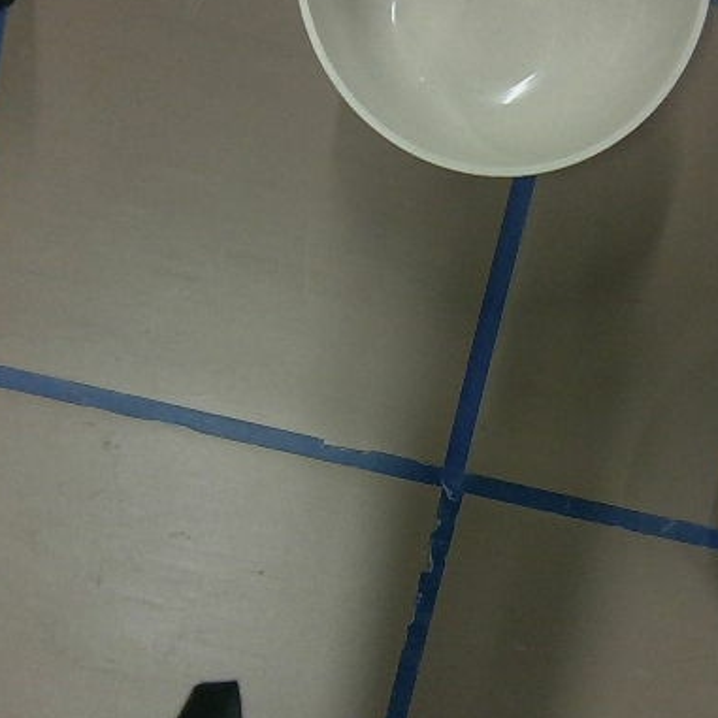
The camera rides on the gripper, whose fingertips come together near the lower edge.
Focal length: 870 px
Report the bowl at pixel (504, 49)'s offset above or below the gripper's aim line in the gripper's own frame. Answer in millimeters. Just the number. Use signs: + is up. 175
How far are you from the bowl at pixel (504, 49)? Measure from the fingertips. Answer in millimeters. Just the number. 294
